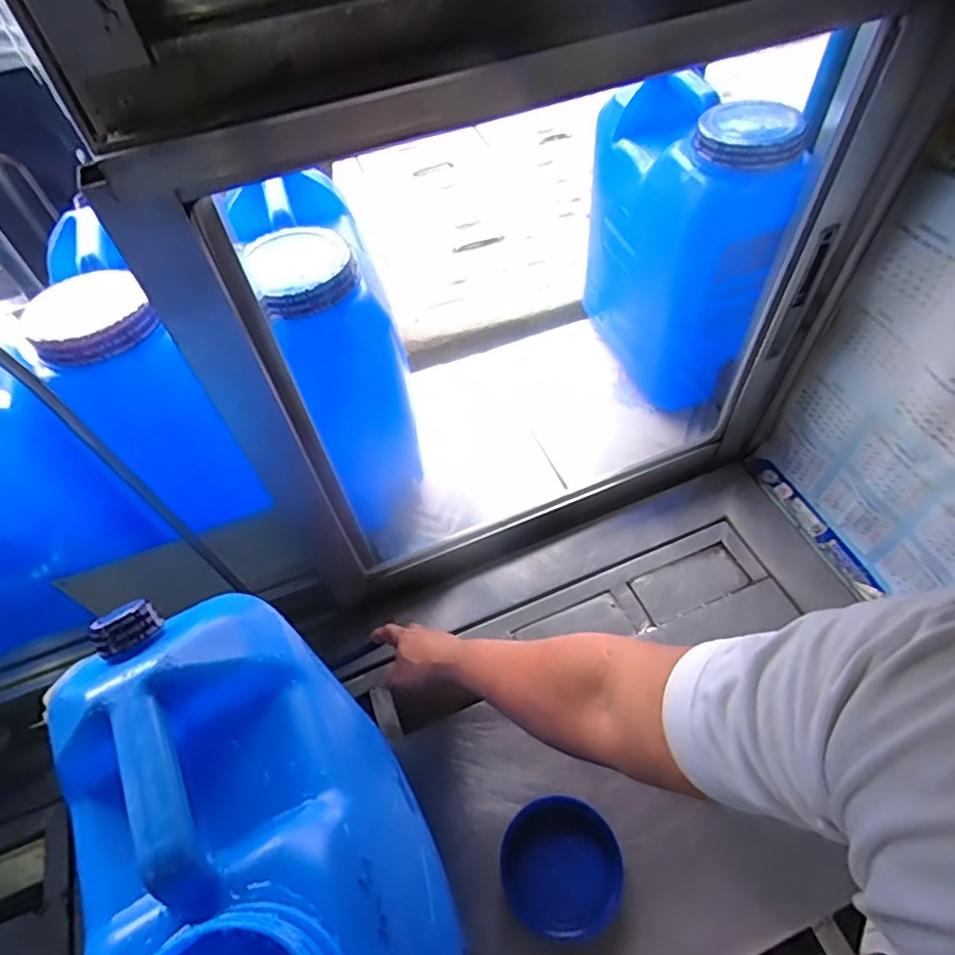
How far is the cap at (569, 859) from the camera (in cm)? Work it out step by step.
Endpoints: (561, 795), (561, 942)
True size ≈ 15.6 cm
Apparent size = 942 - 795 = 147 px
Focal length ≈ 600 px
Distance = focal length * true size / apparent size = 600 * 15.6 / 147 = 63.7 cm
